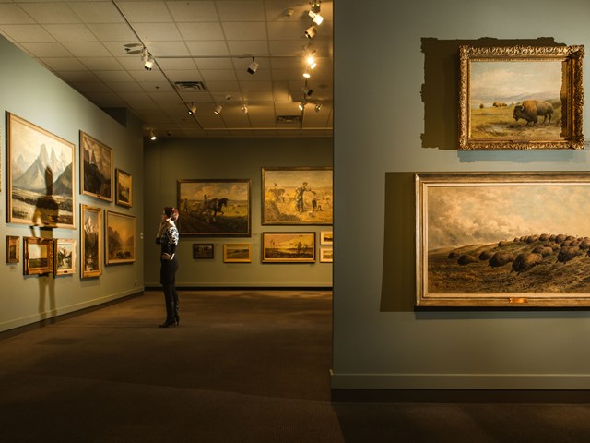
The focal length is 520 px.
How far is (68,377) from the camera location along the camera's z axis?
5.99 metres

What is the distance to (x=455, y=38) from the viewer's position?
504cm

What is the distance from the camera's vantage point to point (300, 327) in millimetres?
9781

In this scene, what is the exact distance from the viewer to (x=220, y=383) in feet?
18.9

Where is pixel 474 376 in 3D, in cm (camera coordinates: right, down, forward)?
(172, 148, 496)

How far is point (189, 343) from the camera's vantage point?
8055mm

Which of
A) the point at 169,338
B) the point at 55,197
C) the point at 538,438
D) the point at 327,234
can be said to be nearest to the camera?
the point at 538,438

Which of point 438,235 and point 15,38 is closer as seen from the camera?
point 438,235

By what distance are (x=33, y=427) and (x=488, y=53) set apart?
5.29 m

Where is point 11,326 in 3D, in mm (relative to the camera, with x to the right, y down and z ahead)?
(-4720, 1742, 8617)

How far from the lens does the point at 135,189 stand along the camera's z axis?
50.9 ft

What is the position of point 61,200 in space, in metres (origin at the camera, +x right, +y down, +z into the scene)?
(-4.72, -0.42, 10.45)

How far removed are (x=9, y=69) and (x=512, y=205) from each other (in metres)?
8.22

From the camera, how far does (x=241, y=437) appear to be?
416 centimetres

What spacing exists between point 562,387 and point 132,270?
1256 cm

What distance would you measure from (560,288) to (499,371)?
0.99m

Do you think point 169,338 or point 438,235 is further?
point 169,338

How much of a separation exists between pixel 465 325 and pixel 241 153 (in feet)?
48.5

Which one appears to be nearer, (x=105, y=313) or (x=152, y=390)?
(x=152, y=390)

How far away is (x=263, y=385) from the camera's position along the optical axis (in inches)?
224

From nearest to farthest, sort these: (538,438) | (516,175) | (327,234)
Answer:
(538,438), (516,175), (327,234)

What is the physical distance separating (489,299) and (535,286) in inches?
18.3

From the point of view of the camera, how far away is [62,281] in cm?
1053
